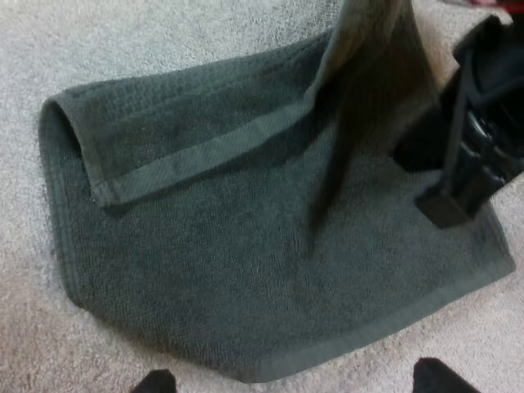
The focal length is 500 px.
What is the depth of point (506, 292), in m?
0.318
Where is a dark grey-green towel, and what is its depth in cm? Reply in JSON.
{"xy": [239, 225], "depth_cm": 27.8}
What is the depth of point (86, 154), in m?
0.257
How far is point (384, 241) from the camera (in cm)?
30.1
